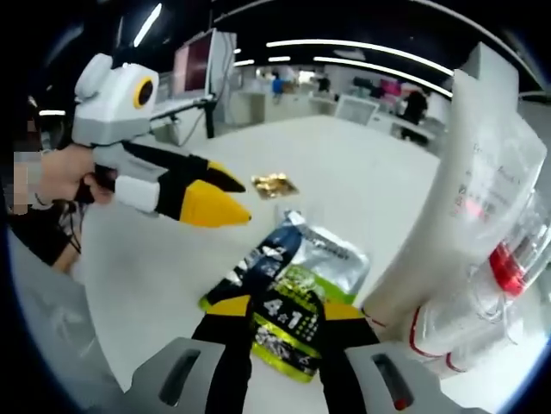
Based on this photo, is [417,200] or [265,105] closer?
[417,200]

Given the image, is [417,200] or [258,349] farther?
[417,200]

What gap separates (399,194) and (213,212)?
13.67 inches

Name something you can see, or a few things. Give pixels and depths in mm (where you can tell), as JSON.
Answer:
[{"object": "tall white tube", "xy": [468, 181]}, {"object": "gold sachet", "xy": [274, 184], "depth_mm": 309}]

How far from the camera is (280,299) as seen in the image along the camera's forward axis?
15.4 cm

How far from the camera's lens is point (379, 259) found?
197 mm

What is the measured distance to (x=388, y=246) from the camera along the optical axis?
213 mm

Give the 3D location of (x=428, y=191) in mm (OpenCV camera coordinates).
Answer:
(349, -57, 349)

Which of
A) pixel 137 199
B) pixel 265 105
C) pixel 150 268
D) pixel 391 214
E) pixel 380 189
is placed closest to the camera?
pixel 137 199

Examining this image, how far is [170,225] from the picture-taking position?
0.216 m

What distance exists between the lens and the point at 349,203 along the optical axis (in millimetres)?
281

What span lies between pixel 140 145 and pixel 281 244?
7.20 inches

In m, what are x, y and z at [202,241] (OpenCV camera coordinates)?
(-0.100, 0.032, 0.201)

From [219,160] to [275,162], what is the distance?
0.407 feet

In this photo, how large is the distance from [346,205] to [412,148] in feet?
2.327

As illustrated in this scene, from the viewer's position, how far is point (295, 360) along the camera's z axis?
111 mm

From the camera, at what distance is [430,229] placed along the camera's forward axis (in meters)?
0.064

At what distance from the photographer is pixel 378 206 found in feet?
0.916
